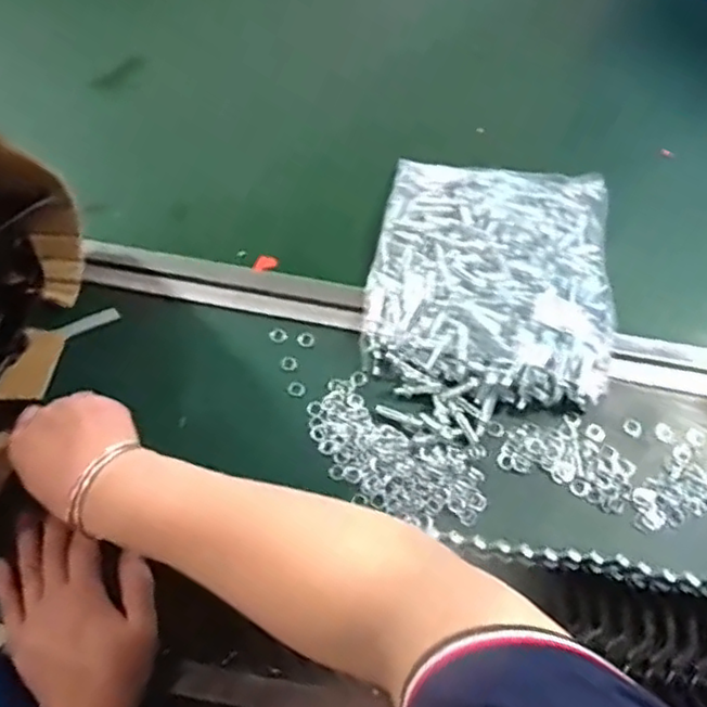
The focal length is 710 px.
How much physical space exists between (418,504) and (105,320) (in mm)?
297

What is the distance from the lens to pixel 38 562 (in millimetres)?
484

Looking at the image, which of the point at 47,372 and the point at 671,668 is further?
the point at 47,372

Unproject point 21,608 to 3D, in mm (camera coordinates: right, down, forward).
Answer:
(-224, 172, 481)

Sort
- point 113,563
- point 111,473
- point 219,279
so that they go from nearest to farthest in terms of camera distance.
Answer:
point 111,473 → point 113,563 → point 219,279

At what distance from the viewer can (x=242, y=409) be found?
561 millimetres

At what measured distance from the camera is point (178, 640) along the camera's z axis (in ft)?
1.572

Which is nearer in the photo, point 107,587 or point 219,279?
point 107,587

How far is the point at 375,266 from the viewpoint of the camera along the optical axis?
0.600 m

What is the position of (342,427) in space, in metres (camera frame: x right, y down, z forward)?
(-0.009, 0.057, 0.551)

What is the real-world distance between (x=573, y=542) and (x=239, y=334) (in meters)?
0.304

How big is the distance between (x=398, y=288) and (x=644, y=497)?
0.808ft

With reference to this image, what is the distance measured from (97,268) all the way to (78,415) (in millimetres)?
201

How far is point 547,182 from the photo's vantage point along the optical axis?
2.077ft

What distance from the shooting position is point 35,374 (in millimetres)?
566

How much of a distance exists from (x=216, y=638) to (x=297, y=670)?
5.9 cm

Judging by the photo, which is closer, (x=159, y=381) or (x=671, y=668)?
(x=671, y=668)

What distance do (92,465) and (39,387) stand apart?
166mm

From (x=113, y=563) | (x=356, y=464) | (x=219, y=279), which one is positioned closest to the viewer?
(x=113, y=563)

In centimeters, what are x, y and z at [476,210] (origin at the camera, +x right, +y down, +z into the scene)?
(10.7, -12.4, 61.9)

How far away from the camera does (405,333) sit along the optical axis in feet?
1.854

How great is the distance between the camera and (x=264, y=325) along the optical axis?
590mm

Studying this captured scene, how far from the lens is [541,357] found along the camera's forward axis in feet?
1.789
